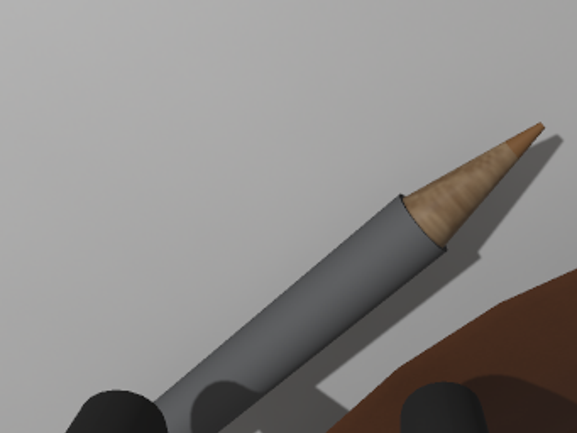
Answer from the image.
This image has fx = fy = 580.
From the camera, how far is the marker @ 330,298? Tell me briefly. About 0.107 m from the camera.
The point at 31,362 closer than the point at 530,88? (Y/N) N
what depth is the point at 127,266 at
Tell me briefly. It's 0.124 m away.
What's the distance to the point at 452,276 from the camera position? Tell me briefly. Roughly 0.117 m.
